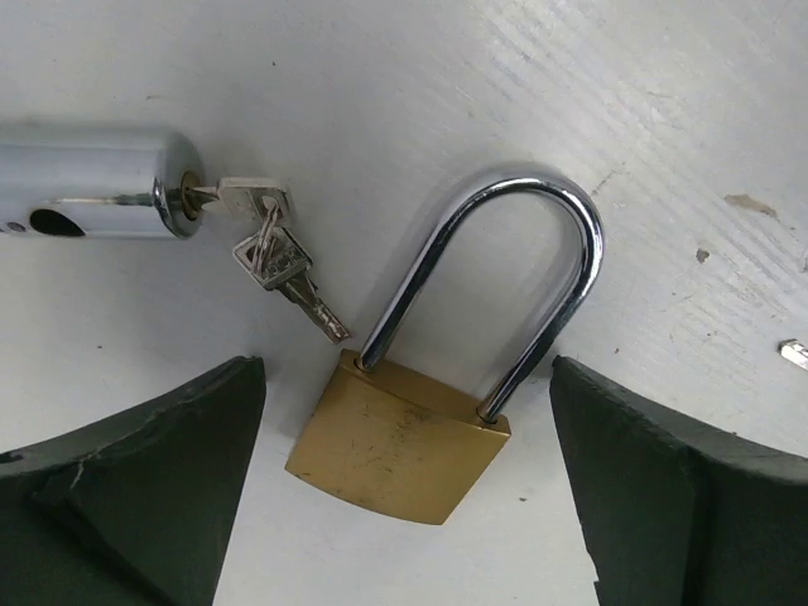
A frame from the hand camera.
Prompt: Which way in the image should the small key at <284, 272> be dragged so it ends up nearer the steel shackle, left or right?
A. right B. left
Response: A

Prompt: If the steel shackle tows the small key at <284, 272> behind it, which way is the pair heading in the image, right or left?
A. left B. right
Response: B

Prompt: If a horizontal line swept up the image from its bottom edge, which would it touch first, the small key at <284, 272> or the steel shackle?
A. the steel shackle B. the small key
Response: B

